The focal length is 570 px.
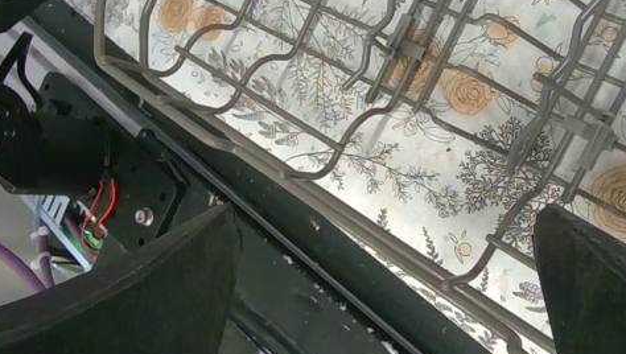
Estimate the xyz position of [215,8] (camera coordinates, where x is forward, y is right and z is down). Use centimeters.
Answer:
(43.7, -7.2, -12.7)

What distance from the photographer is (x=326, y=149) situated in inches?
14.75

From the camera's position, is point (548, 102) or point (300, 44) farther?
point (300, 44)

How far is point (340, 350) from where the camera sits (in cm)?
35.9

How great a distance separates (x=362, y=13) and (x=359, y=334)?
0.663ft

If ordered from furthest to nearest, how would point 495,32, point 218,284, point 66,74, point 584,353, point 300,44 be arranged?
1. point 66,74
2. point 300,44
3. point 495,32
4. point 218,284
5. point 584,353

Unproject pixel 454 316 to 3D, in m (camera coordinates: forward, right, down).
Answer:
(0.320, 0.081, 0.079)

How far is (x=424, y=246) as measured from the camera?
33.2cm

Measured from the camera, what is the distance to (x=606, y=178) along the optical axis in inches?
10.84

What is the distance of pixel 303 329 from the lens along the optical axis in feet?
1.230

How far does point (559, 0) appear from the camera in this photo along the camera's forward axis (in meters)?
0.293

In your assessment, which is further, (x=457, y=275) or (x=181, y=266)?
(x=457, y=275)

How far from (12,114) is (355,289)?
25.1cm

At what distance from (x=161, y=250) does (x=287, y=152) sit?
281 mm

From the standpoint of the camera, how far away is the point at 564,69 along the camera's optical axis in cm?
28.6

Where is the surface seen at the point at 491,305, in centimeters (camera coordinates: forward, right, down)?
(27.7, 8.9, 6.4)

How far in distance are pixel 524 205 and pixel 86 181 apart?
1.103ft

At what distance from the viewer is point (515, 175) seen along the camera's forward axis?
0.302m

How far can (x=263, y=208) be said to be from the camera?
0.404 m

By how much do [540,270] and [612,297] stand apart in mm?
49

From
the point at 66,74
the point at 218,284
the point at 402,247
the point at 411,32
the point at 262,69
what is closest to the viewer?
the point at 218,284

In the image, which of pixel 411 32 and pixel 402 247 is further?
pixel 411 32

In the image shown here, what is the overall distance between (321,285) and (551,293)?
250 mm
